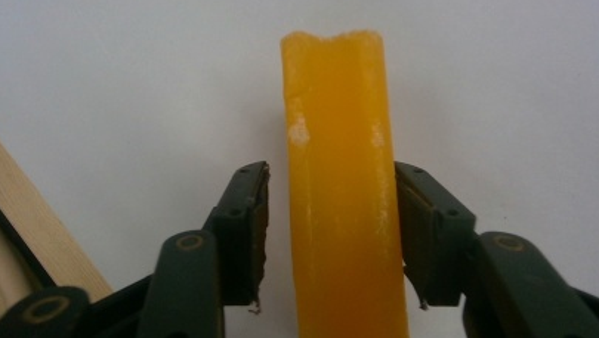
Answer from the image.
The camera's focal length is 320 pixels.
Q1. Which of pixel (76, 183) and the orange block at (342, 192) is at the greater distance from the camera?
A1. Pixel (76, 183) is the farther one.

Q2. distance from camera to pixel (65, 93)?
A2. Its depth is about 15.6 centimeters.

Q3. What's the difference between how far pixel (237, 95) is and how far pixel (348, 310) is from the camera?
A3. Looks like 7.4 centimeters.

